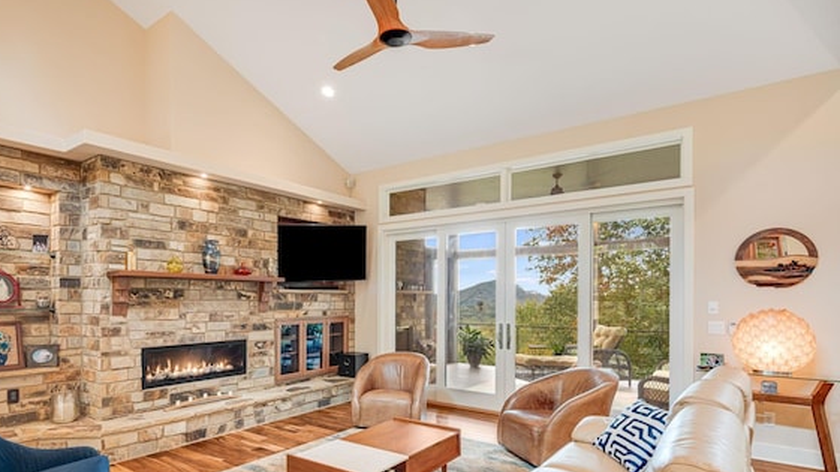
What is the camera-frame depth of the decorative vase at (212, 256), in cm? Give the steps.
Edge pixels: (211, 238), (211, 274)
Physical size parallel to the image plane ≈ 37.2 cm
Apparent size = 274 - 238 = 36 px
Focal length ≈ 470 px
Depth = focal length · physical size / apparent size = 470 · 37.2 / 36 = 485.7 cm
